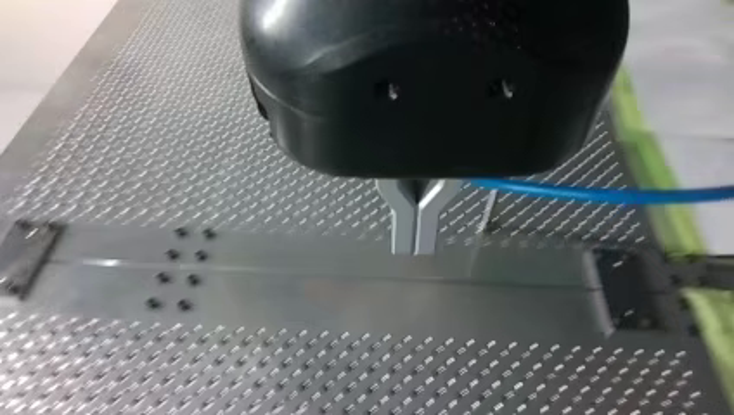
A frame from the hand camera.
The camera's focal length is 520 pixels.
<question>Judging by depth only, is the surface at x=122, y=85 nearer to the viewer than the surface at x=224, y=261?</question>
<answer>No.</answer>
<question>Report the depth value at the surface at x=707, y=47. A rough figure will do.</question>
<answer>0.89 meters.</answer>
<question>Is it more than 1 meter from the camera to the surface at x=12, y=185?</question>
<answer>No.</answer>
